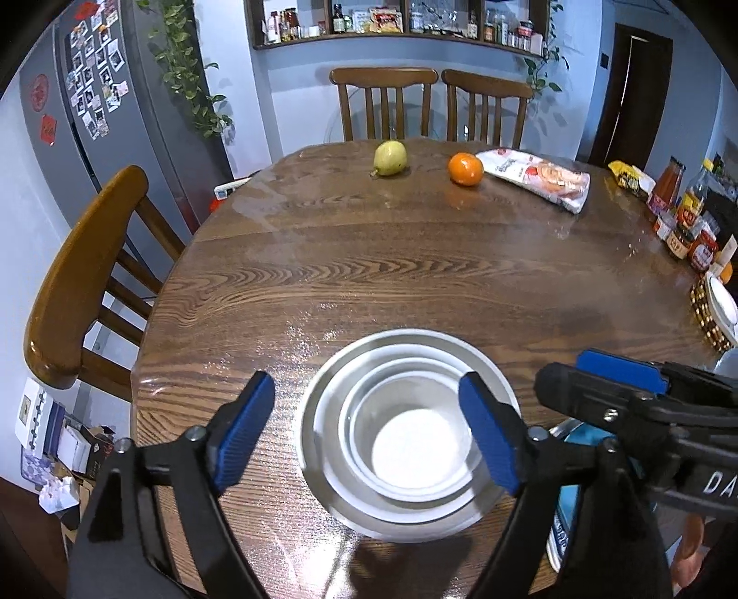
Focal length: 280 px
What's the depth to the spot at (x=237, y=383)? No need to be exact. Use a full sentence. Relative to the camera, the spot at (x=237, y=383) sits at a depth of 234 mm.
What is the depth value of the snack bag @ (x=540, y=178)? No need to be exact. Use a full sentence. The estimated depth of the snack bag @ (x=540, y=178) from the camera is 390 mm.
Give the pixel coordinates of the pear. (x=390, y=158)
The spot at (x=475, y=421) or the spot at (x=398, y=91): which one is nearer the camera? Use a full sentence. The spot at (x=475, y=421) and the spot at (x=398, y=91) differ in depth, and the closer of them is the spot at (x=475, y=421).
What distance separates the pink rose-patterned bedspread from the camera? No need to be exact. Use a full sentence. I don't see any pink rose-patterned bedspread in this image.
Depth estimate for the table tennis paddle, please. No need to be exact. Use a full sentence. No table tennis paddle in view, so I can't say.
